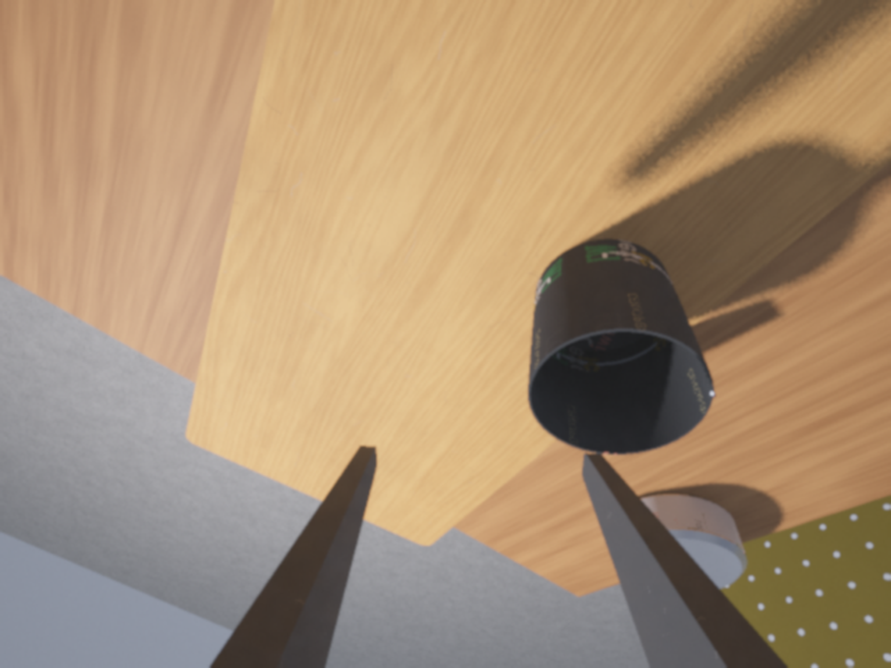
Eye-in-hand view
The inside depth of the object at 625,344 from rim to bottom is 7.2 cm.
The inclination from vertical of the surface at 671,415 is 0°.
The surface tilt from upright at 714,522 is 0°.
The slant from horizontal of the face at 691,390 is 90°.
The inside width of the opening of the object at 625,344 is 6.9 cm.
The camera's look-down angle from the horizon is 51°.
